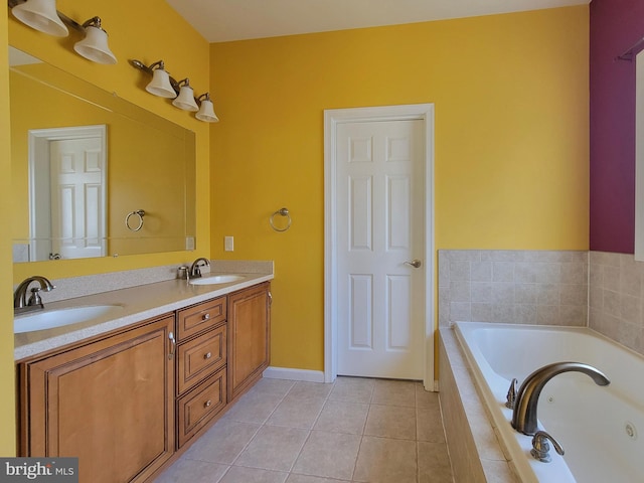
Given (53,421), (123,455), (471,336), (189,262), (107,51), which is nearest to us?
(53,421)

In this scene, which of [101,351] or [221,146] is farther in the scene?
[221,146]

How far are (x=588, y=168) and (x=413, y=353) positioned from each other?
178cm

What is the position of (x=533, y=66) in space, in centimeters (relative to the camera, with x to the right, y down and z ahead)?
(146, -121, 228)

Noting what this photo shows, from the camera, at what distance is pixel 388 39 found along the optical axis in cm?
245

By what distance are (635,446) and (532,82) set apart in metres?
2.17

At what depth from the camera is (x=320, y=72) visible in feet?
8.36

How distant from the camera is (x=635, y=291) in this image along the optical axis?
1.76 metres

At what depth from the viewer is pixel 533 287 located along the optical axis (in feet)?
7.54

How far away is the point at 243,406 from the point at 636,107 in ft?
9.50

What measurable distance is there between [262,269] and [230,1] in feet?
6.19

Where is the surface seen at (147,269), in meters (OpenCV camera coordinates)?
(-1.09, 0.17, 2.05)

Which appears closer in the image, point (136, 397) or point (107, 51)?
point (136, 397)

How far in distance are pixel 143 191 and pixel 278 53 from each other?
1515 mm

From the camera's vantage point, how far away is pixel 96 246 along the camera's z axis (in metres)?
1.73

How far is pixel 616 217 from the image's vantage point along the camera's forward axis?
1.93 metres

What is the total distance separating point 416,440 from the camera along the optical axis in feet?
6.01

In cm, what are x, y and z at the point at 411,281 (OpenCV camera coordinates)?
(69, 31, 253)

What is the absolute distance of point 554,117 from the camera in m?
2.26

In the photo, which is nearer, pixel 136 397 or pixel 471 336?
pixel 136 397

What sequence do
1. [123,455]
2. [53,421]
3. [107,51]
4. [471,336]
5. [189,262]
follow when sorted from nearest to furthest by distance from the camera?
[53,421], [123,455], [107,51], [471,336], [189,262]

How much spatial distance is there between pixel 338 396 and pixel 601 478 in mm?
1430

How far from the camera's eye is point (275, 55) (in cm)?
262
